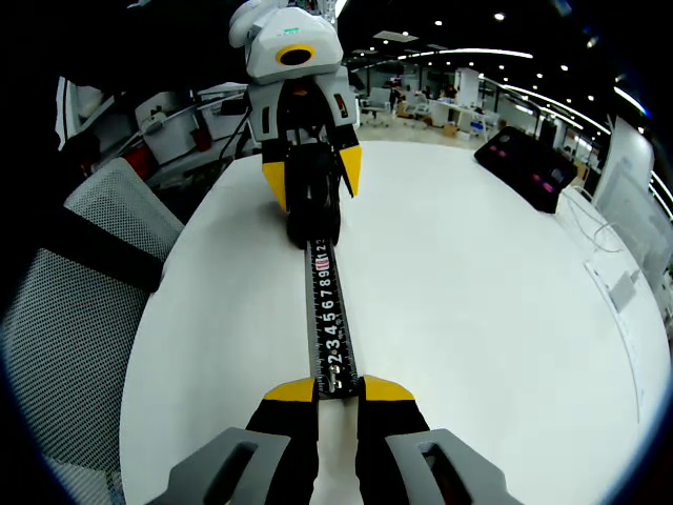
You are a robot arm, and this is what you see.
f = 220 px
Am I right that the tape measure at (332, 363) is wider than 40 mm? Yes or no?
no
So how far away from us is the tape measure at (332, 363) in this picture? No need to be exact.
~124 mm
